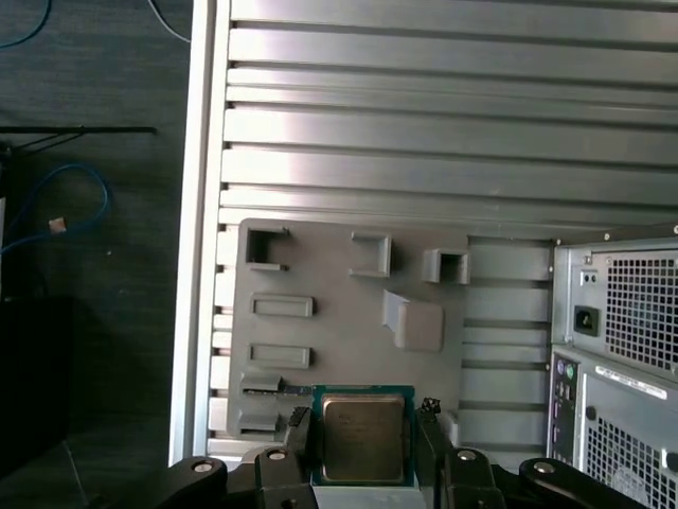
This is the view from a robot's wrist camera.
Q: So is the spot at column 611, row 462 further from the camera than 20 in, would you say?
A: no
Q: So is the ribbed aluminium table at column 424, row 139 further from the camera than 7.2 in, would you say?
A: yes
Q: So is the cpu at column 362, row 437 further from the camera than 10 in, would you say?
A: no
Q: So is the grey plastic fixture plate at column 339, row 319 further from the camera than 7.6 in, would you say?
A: yes
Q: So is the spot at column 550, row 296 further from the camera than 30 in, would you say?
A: no
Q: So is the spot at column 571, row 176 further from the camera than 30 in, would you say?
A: no
